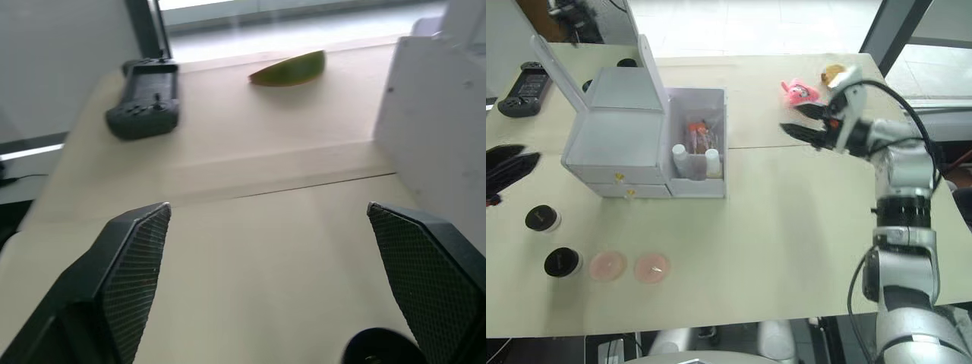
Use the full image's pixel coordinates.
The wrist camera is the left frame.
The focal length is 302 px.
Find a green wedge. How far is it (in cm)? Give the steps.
Position in the image: (288, 68)
Edge pixels: (253, 84), (325, 62)
Span in pixels = √((325 − 253)² + (84 − 62)²) = 75 px
Actual span ≈ 12.2 cm
Distance from the camera = focal length × actual span ÷ span in pixels = 302 × 12.2 ÷ 75 = 49.1 cm
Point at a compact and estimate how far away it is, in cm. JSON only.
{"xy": [379, 347], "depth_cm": 16.9}
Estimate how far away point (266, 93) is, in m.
0.467
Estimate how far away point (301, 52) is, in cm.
55.6
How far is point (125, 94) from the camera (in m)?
0.449
